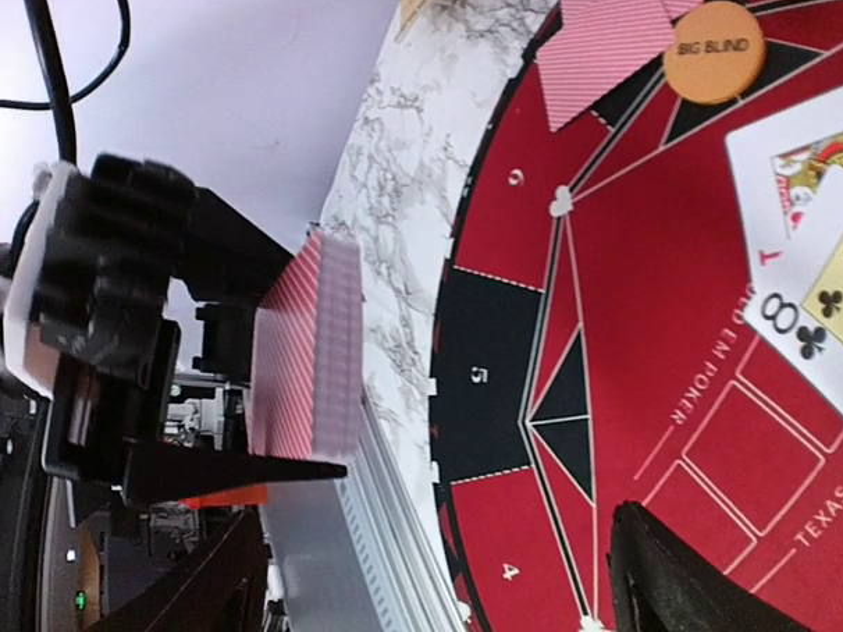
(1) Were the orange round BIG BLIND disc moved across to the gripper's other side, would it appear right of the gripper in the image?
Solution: no
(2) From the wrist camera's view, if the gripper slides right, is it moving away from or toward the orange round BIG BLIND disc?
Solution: toward
